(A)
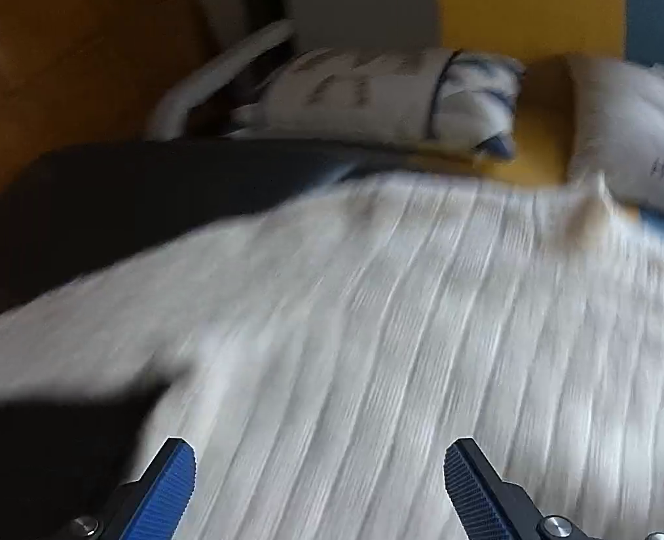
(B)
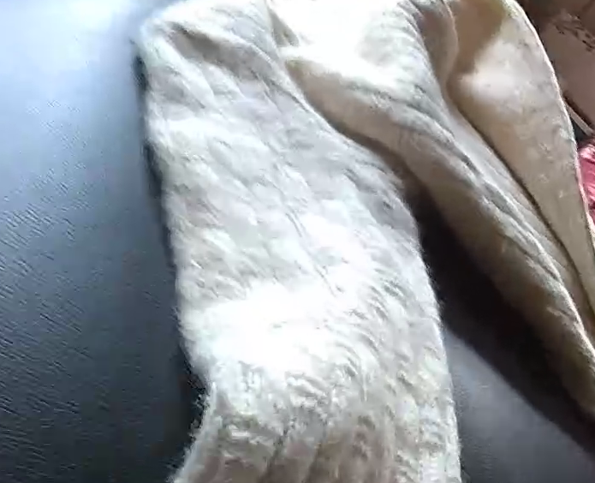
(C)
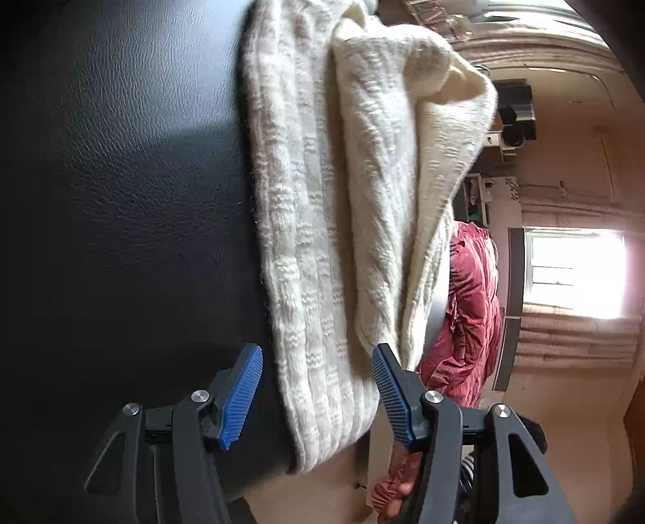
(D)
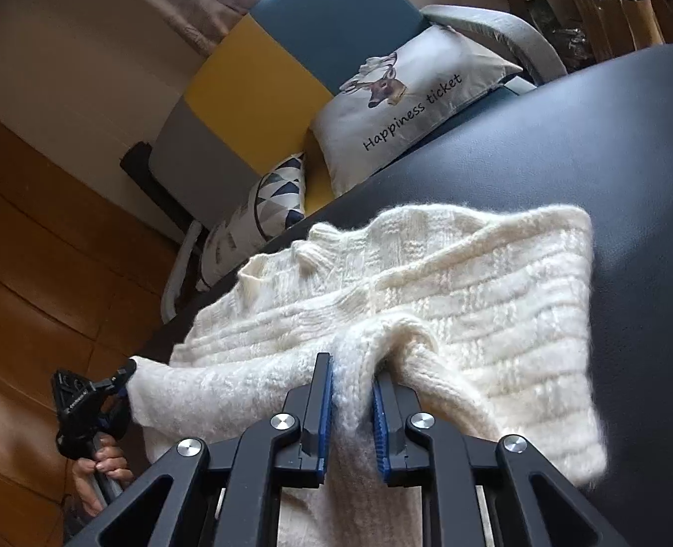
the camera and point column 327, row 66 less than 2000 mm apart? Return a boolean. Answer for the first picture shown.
true
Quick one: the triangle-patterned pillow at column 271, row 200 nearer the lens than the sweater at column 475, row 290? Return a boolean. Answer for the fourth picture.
false
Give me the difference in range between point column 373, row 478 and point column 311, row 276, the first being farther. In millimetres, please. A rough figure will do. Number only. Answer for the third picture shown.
893
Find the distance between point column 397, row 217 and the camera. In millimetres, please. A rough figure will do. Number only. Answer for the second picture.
232
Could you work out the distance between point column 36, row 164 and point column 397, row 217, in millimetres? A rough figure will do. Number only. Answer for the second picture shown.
151
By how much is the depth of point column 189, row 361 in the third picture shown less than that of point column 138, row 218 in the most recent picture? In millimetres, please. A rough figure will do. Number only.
1334
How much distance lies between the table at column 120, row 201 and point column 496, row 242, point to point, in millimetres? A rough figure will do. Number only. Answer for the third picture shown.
2739
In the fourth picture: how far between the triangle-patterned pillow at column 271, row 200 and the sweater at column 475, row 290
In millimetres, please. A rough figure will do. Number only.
721
